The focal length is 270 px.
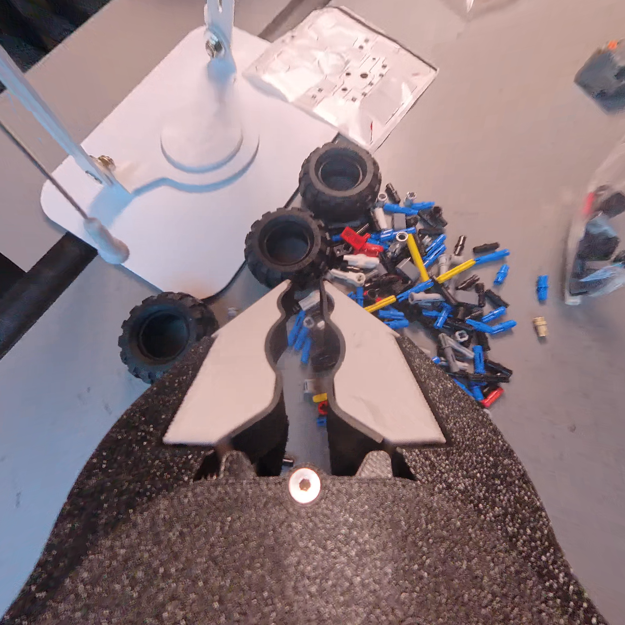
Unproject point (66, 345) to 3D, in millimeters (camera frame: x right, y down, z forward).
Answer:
(-163, 22, 181)

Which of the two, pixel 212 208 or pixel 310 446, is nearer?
pixel 310 446

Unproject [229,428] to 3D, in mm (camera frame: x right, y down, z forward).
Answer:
(-20, 28, 66)

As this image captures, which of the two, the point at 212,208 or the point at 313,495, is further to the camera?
the point at 212,208

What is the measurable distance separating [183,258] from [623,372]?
0.959 feet

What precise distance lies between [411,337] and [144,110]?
274mm

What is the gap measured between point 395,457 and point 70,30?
6.546ft

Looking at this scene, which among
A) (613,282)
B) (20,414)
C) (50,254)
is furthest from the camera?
(50,254)

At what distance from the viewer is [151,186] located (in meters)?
0.205

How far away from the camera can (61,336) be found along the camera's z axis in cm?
18.2

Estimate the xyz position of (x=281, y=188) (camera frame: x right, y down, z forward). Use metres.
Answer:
(-0.023, -0.093, 0.204)

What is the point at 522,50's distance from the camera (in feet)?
0.770

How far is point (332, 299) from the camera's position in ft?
0.394

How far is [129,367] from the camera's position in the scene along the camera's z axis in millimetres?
152

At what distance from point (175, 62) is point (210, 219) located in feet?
0.518

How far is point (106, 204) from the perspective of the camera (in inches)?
7.95

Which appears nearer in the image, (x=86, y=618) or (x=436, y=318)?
(x=86, y=618)

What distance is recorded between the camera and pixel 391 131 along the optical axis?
0.712 ft

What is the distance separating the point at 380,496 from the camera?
5.1 cm

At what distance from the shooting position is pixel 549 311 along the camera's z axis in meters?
0.178

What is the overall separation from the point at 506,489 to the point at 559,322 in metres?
0.173

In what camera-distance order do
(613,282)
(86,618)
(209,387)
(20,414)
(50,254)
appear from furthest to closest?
1. (50,254)
2. (20,414)
3. (613,282)
4. (209,387)
5. (86,618)

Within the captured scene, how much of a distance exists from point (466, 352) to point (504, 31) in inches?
11.42
